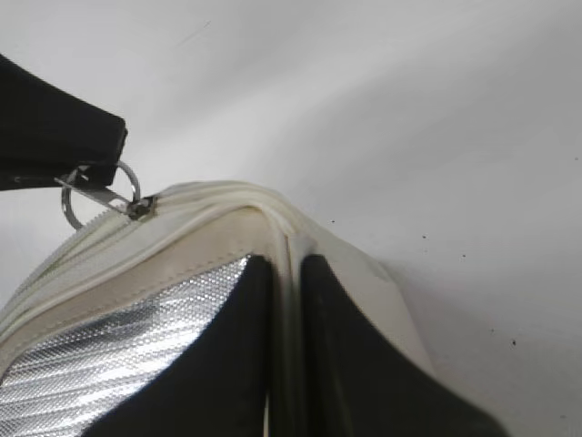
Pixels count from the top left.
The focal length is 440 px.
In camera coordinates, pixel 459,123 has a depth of 198 mm.
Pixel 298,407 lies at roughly 87 mm from the camera.
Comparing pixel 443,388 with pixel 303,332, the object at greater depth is pixel 303,332.
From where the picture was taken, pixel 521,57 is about 193 mm away.
